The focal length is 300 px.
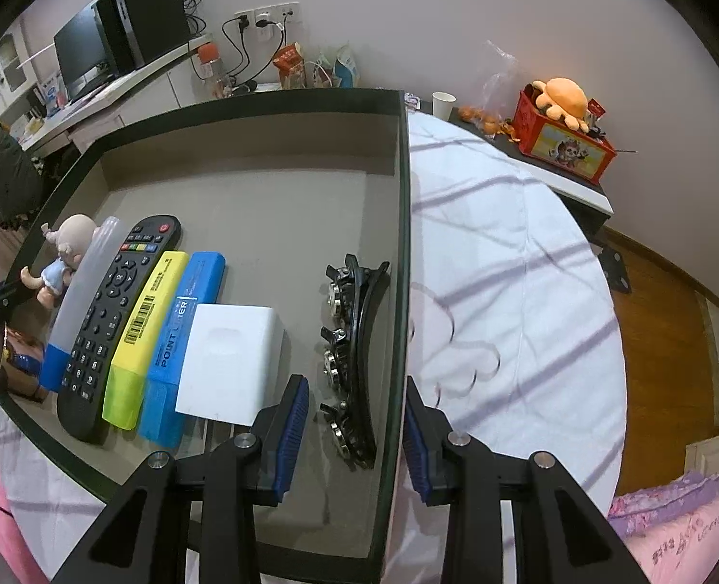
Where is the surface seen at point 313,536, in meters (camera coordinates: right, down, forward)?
(-0.019, 0.103, 0.092)

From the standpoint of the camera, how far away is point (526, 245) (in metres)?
0.17

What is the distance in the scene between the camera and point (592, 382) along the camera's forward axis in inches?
4.97

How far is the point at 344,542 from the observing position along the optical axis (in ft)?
0.30

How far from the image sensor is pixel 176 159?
0.20 meters

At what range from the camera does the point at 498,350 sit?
0.14 meters

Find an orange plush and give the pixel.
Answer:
[563, 98]

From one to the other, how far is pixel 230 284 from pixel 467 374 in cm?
13.2

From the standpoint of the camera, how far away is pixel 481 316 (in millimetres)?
146

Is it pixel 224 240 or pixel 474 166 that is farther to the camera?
pixel 474 166

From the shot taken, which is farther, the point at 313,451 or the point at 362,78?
the point at 362,78

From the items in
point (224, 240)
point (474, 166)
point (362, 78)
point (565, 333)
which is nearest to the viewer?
point (565, 333)

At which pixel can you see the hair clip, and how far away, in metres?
[359, 362], 0.121 metres

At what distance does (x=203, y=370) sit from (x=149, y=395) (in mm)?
37

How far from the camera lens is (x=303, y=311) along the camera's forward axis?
0.14 metres

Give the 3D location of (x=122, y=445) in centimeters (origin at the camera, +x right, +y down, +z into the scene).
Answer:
(-12.7, 8.0, 10.4)

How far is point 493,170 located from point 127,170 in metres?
0.32

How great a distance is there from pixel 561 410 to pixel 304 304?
147 mm

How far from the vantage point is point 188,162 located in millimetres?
199
